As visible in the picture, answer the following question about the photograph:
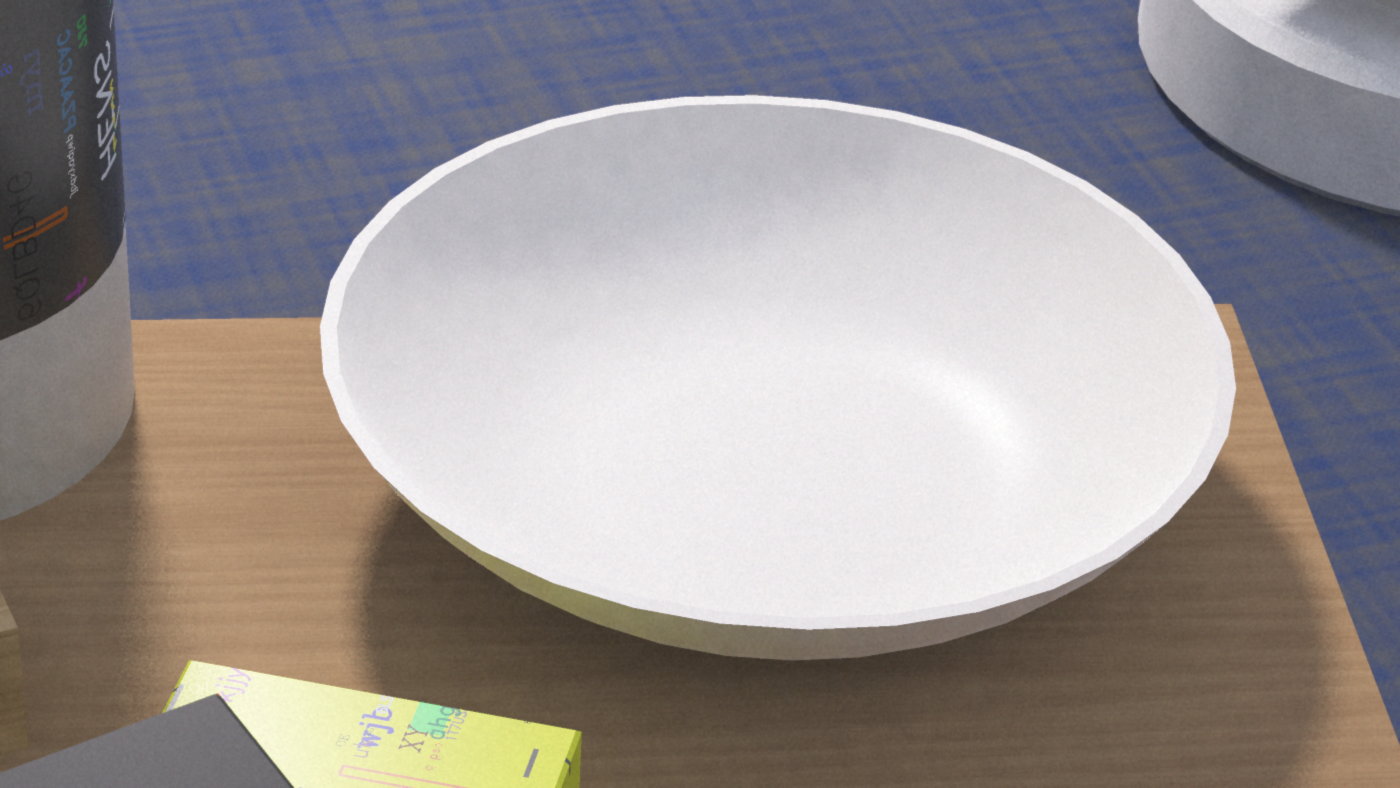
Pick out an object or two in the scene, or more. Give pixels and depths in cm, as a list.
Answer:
- bowl [776, 372]: 69.1 cm

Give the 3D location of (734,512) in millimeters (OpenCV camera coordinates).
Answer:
(6, 22, 654)

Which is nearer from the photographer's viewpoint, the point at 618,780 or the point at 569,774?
the point at 569,774

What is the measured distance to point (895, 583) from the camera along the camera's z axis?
2.099 feet

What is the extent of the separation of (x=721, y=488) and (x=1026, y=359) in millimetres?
69

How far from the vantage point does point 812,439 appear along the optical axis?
67.4 cm

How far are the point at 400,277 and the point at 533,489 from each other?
0.049 metres

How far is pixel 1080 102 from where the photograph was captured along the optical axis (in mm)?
788

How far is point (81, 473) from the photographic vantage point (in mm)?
659

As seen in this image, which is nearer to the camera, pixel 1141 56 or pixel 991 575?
pixel 991 575

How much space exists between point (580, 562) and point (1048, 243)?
12.1 centimetres

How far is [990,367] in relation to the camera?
0.687 metres

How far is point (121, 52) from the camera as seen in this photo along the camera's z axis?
2.576 feet

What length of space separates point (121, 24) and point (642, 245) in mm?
161

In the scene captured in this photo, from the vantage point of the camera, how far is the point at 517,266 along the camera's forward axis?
0.690m

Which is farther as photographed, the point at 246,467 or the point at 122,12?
the point at 122,12

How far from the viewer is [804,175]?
27.94 inches

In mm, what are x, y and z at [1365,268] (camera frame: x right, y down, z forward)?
(141, -27, 739)
